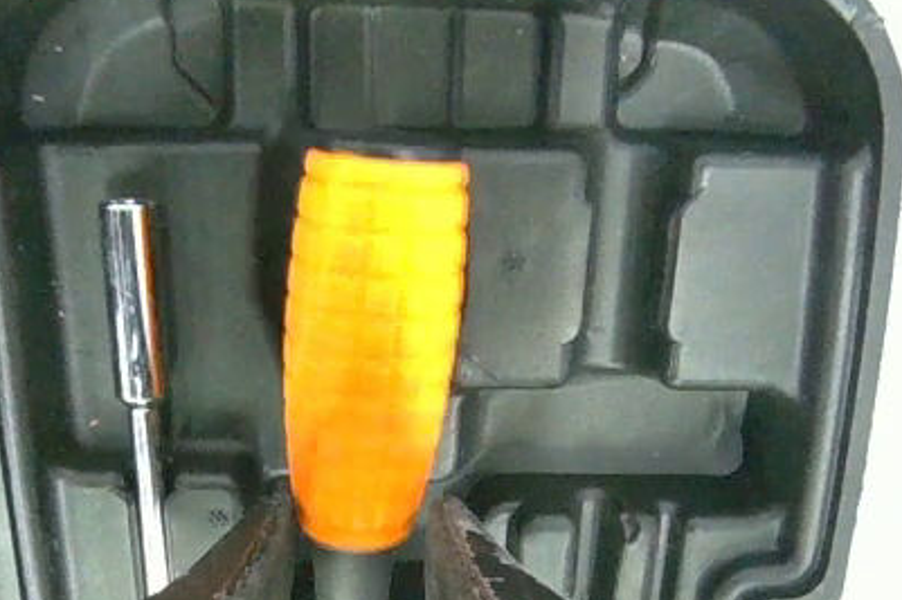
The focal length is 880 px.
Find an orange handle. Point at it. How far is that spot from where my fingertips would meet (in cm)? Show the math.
Where the fingertips would meet: pixel (357, 518), depth ≈ 14.9 cm
Orange handle: pixel (381, 234), depth ≈ 12.7 cm
Ahead = object depth - fingertip depth = 12.7 - 14.9 = -2.2 cm
Right of the fingertips ≈ 0.4 cm
Down from the fingertips ≈ -4.3 cm
Total distance = √(ahead² + right² + down²) = √((-2.2)² + 0.4² + (-4.3)²) = 4.8 cm
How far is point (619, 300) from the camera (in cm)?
16.8
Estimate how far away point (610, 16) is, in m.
0.152
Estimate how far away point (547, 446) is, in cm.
17.9
